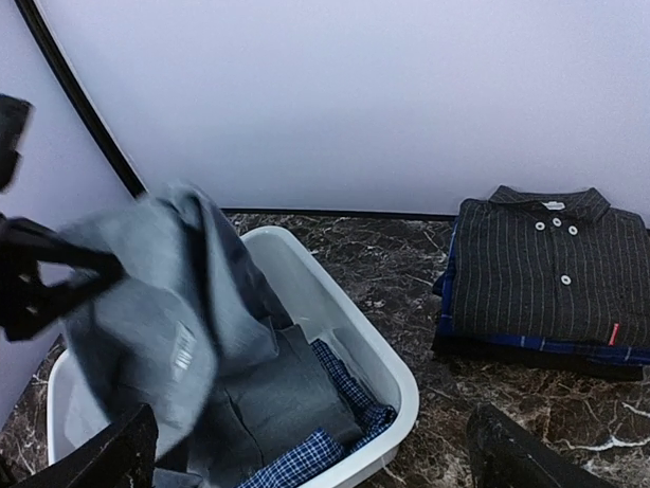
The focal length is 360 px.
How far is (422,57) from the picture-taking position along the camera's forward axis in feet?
1.37

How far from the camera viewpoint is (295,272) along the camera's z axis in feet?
1.31

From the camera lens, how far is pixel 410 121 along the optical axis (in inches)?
19.52

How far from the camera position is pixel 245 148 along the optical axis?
0.65 metres

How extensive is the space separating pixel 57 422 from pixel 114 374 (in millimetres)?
210

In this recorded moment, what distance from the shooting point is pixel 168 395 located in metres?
0.20

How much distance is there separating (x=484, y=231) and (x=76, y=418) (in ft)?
1.72

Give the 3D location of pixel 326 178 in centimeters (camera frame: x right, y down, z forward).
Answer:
(0.3, -11.6, 63.4)

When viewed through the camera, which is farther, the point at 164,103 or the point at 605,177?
the point at 164,103

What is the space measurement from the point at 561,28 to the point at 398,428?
45.3 centimetres

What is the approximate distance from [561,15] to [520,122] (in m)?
0.16

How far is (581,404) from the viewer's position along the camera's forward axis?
0.31m

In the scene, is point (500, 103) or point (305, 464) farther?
point (500, 103)

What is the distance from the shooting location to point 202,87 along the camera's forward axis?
0.57 m

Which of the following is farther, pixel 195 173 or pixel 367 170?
pixel 195 173

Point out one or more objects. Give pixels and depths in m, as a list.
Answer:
- blue shirt (533,346): 0.340 m
- dark pinstriped shirt (554,275): 0.328 m

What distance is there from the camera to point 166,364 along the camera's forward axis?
21.0 centimetres

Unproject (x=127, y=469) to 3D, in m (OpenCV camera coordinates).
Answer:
(-0.052, 0.060, 0.073)
